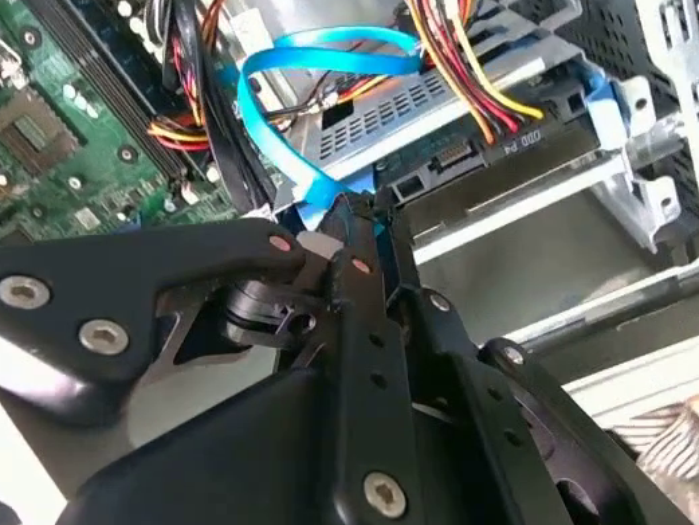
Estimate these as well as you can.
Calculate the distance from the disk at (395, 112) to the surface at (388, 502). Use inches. 6.1 inches.
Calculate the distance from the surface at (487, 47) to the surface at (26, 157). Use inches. 10.4 inches.
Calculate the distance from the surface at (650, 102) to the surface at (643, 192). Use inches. 1.4 inches.
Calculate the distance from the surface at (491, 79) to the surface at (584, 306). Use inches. 3.2 inches.
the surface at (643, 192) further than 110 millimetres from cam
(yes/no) Yes.
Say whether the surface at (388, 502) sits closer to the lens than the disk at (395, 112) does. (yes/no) Yes.
